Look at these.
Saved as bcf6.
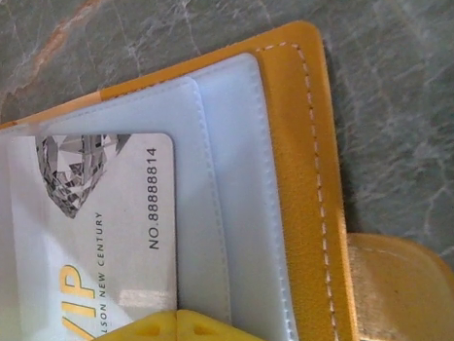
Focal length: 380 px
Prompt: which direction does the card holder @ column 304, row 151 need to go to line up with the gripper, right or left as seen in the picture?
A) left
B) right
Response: A

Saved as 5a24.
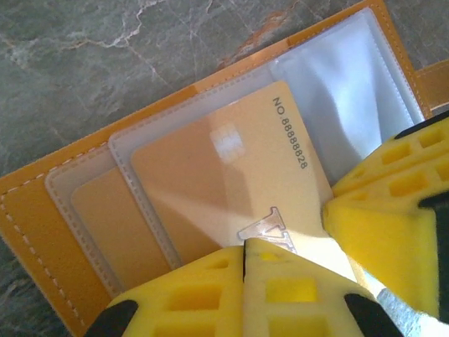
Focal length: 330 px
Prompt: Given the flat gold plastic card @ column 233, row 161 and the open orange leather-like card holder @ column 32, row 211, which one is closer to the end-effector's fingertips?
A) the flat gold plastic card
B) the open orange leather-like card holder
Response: A

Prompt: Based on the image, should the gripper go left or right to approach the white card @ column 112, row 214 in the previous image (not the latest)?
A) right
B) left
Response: B

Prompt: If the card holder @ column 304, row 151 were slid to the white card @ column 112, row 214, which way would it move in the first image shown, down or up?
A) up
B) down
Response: B

